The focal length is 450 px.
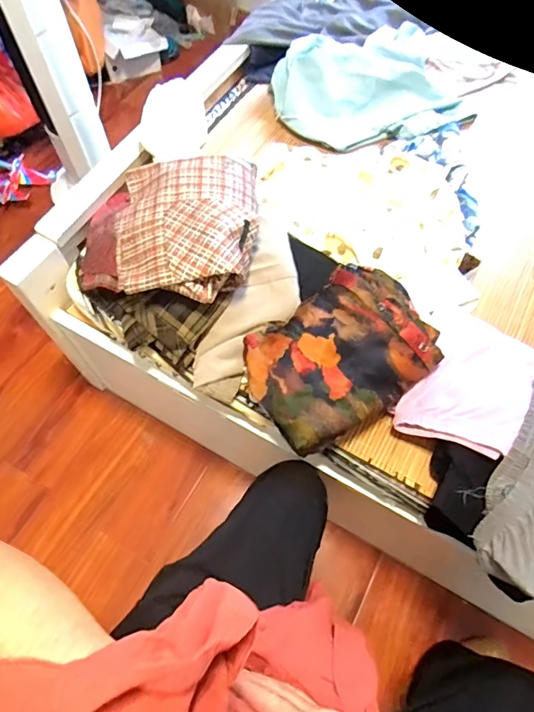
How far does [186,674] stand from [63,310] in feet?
2.678

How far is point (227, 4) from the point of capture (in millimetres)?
1727

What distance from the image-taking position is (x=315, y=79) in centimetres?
98.0

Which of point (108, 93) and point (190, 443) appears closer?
point (190, 443)

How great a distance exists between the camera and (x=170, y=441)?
3.711ft

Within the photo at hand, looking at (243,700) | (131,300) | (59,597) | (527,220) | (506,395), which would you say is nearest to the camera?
(59,597)

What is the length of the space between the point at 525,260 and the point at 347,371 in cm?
46.6

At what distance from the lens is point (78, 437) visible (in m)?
1.128

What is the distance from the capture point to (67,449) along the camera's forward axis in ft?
3.665

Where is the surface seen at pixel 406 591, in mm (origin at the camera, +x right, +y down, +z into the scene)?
(296, 499, 962)

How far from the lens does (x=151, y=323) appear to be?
743mm

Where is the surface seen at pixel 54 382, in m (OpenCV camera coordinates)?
(-0.559, 0.069, 1.195)

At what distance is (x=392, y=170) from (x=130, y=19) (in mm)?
1401

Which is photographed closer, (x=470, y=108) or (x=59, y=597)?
(x=59, y=597)

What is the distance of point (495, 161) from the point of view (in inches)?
38.44

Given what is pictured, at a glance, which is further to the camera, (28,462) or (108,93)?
(108,93)

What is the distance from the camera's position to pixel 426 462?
689 mm

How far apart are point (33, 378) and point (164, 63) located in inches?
54.19

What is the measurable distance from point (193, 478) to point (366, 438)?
1.727 ft

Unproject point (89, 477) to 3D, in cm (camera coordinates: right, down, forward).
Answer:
(-42.5, 29.0, 108.4)

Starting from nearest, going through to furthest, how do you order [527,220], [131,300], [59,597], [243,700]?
[59,597], [243,700], [131,300], [527,220]

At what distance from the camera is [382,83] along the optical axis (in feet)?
3.310

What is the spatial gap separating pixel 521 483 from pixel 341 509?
693mm
